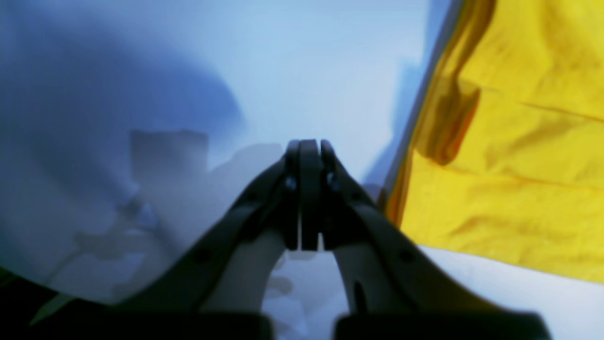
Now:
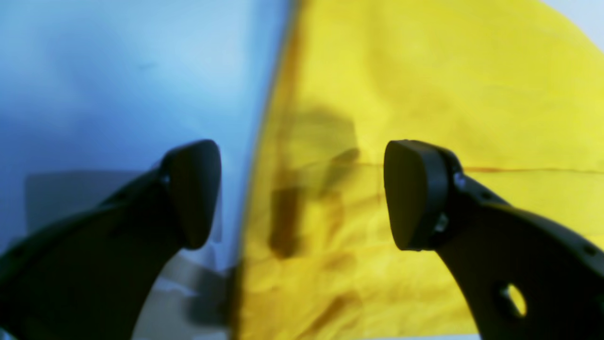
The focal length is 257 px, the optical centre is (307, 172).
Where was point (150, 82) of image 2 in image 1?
out of view
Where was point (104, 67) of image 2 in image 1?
out of view
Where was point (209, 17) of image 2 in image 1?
out of view
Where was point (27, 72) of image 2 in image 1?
out of view
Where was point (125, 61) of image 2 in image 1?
out of view
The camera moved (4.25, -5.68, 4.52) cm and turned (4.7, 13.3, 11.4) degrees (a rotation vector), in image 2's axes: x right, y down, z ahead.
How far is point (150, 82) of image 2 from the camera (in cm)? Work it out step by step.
In image 1: out of view, so can't triangulate
Depth ≈ 10.3 cm
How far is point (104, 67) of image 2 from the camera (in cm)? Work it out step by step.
In image 1: out of view, so can't triangulate
Depth ≈ 9.9 cm
